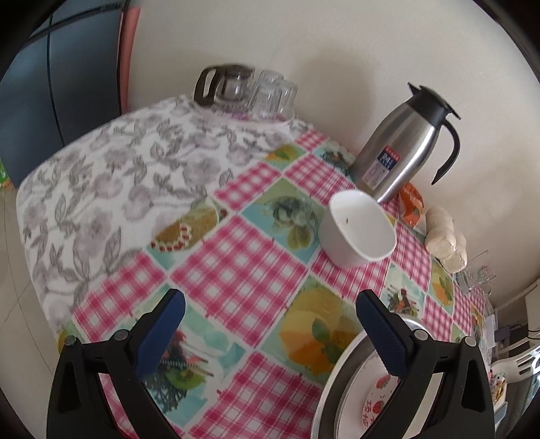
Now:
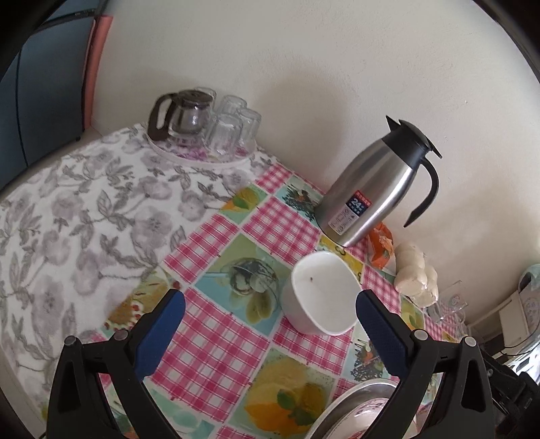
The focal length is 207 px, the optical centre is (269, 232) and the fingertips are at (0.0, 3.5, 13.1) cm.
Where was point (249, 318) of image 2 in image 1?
[289, 245]
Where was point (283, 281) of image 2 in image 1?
[321, 218]
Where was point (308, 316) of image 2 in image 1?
[345, 238]
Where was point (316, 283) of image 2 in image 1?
[351, 224]
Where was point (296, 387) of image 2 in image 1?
[331, 320]
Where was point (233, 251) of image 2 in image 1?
[275, 190]
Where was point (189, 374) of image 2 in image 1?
[227, 292]
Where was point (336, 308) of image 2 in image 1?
[372, 234]
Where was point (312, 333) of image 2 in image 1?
[347, 268]
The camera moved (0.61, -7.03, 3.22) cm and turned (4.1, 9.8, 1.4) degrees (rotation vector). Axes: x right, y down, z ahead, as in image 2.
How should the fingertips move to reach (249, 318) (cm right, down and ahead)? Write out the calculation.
In image 1: (289, 245)
Lens distortion: too large to triangulate
Depth ≈ 24.4 cm
Right of the camera ≈ -2.5 cm
Down from the camera ≈ 10.9 cm
From the fingertips = (right, down, depth) - fingertips = (-2.5, 10.9, 24.4) - (0.0, 3.5, 13.1) = (-2.5, 7.4, 11.3) cm
Would the fingertips close on that exact spot? no
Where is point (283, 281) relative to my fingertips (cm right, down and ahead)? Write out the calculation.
In image 1: (321, 218)
Lens distortion: small
Corrected for the turn = (321, 218) rotated by (-4.1, -9.8, -1.4) degrees = (284, 232)
Disparity in y = 232 - 281 = -49 px
Pixels from centre = 232 - 232 = 0 px
Depth = (focal length * move down - pixels from centre * move ahead) / disparity = (207 * (-7.03) - 0 * 3.22) / (-49) = (-1455.21 - 0) / (-49) = -1455.21 / (-49) = 29.7 cm
Right of the camera ≈ 2.1 cm
Down from the camera ≈ 7.2 cm
From the fingertips = (right, down, depth) - fingertips = (2.1, 7.2, 29.7) - (0.0, 3.5, 13.1) = (2.1, 3.7, 16.6) cm
Would the fingertips close on that exact spot? no
